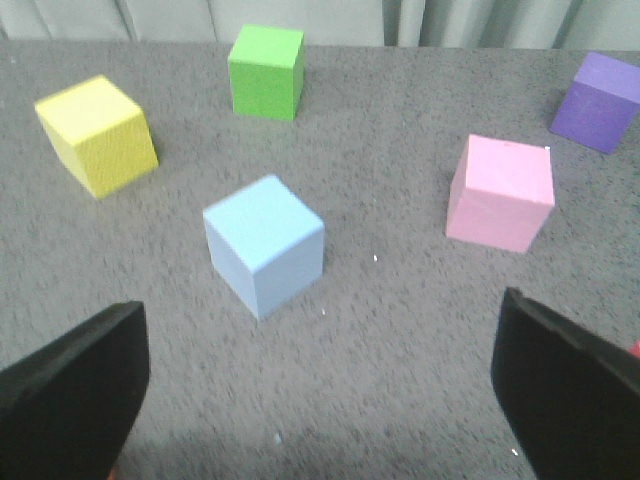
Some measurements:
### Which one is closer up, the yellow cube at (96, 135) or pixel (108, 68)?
the yellow cube at (96, 135)

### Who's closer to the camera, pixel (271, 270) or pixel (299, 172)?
pixel (271, 270)

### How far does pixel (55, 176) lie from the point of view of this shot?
42.4 cm

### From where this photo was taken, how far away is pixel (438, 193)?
42.9 cm

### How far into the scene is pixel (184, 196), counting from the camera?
41.4 cm

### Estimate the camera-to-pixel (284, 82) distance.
45.1 cm

